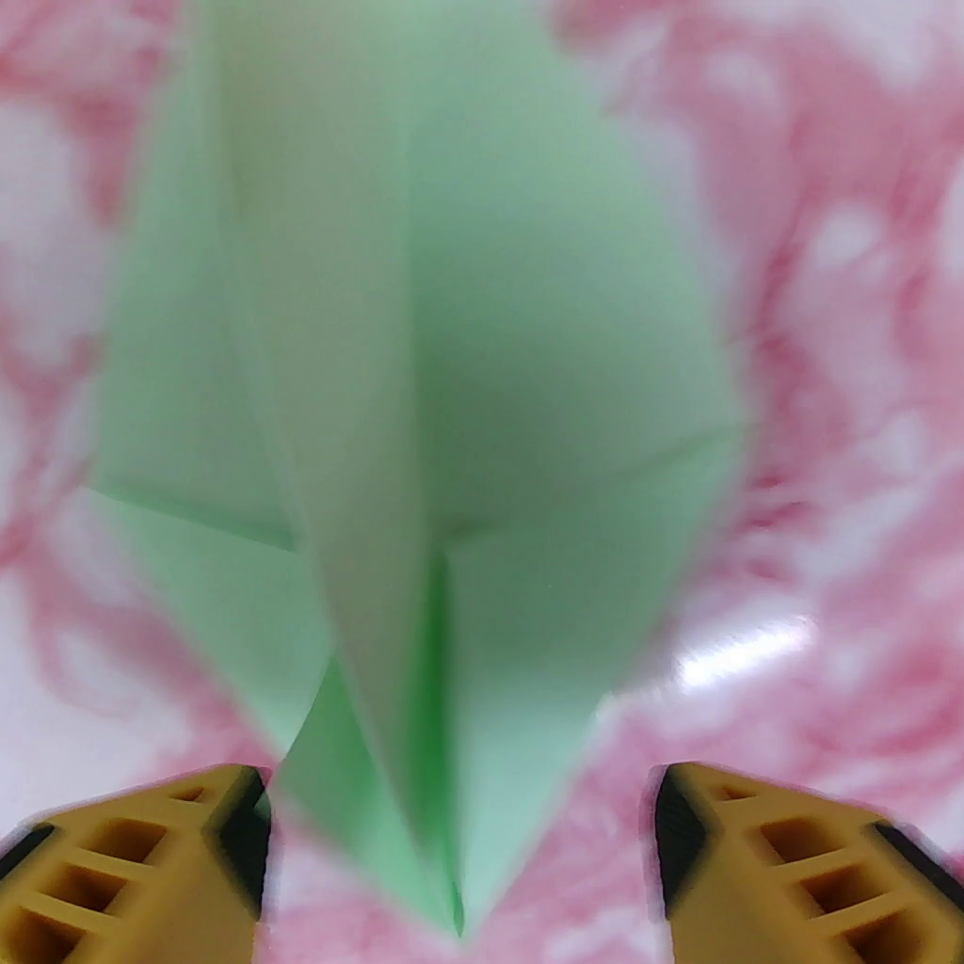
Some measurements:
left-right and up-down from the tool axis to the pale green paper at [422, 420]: right: 0.1 centimeters; up: 4.5 centimeters
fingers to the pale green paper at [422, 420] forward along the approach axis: 3.5 centimeters
